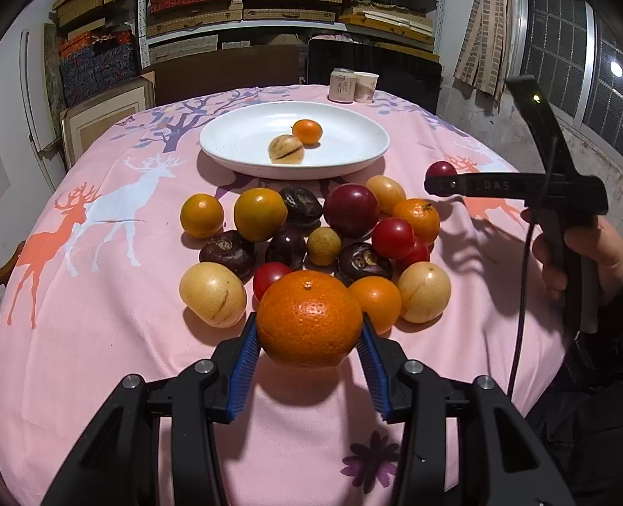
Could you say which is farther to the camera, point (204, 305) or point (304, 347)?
point (204, 305)

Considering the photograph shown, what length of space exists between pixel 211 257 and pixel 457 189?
0.20m

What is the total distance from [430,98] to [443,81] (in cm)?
20.6

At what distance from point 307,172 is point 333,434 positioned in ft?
0.71

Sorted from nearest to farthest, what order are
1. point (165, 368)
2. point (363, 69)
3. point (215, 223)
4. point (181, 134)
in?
point (165, 368), point (215, 223), point (181, 134), point (363, 69)

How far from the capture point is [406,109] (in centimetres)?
55.1

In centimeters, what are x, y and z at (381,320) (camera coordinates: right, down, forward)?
(4.0, 3.8, 13.5)

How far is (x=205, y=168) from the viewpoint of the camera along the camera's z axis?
0.29 m

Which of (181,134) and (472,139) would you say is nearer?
(181,134)

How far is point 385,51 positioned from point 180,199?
1596mm

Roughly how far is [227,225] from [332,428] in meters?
0.18

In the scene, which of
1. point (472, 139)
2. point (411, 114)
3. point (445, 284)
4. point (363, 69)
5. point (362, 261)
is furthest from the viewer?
point (363, 69)

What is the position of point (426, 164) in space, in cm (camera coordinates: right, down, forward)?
(16.9, -13.2, 32.9)

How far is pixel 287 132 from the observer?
1.187 ft

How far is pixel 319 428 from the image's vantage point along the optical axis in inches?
4.12

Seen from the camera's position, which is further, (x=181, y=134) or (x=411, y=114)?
(x=411, y=114)

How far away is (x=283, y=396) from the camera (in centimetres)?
11.7

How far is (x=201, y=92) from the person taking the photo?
1.08 m

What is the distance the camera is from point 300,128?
314mm

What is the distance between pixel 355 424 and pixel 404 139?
438mm

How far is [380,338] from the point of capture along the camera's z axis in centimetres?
9.6

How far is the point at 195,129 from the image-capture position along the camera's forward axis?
389 millimetres

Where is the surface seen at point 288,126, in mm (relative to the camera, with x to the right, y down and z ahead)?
(-37, -207, 376)
